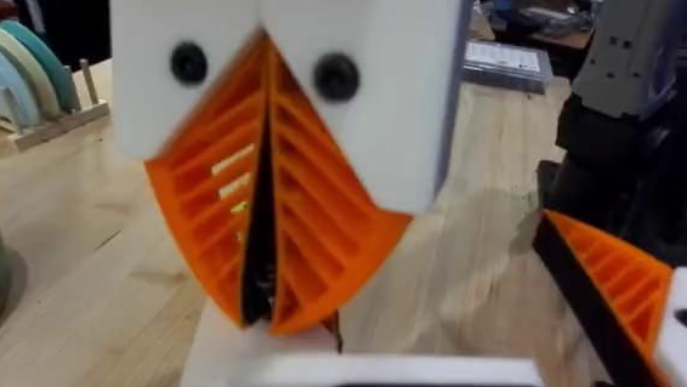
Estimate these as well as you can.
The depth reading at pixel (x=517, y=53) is 891 millimeters.
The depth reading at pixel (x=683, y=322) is 140 millimeters.
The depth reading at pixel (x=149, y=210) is 430 millimeters.
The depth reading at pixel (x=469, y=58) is 833 millimeters.
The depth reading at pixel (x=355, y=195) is 122 millimeters.
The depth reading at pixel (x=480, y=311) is 368 millimeters.
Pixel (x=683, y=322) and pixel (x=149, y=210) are 416 millimeters apart.
